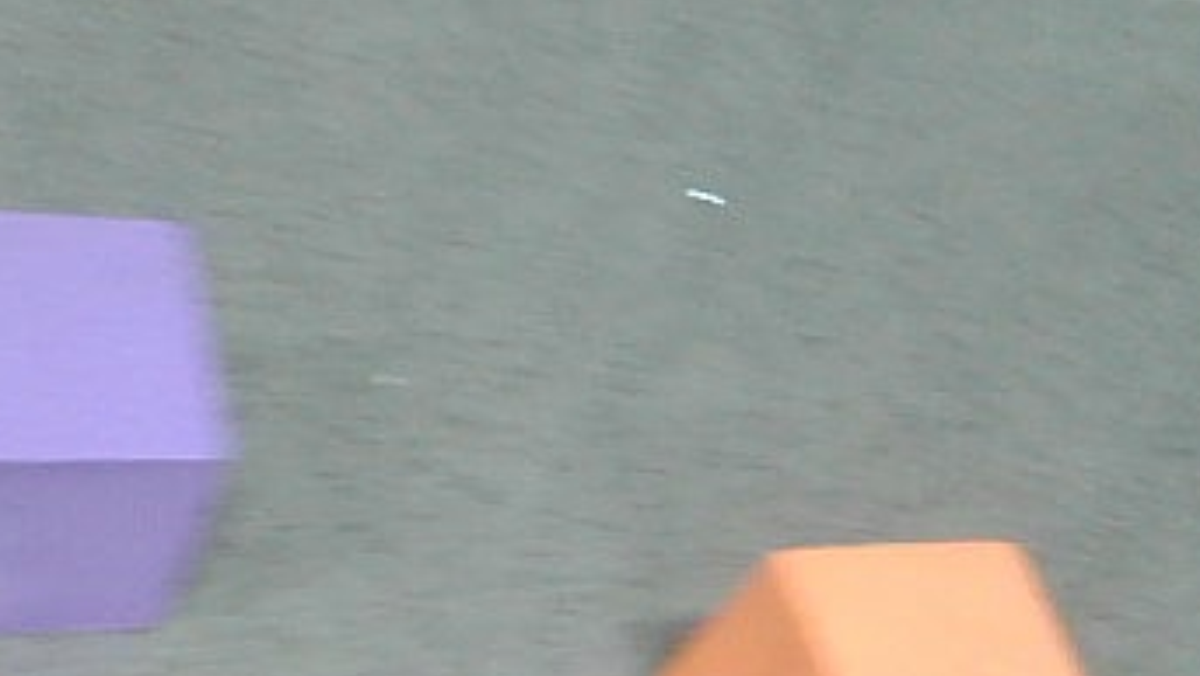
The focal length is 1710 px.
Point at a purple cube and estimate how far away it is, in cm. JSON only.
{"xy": [50, 450], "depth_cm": 30.5}
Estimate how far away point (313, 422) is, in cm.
40.8
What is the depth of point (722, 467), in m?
0.438
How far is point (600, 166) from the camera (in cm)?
49.3
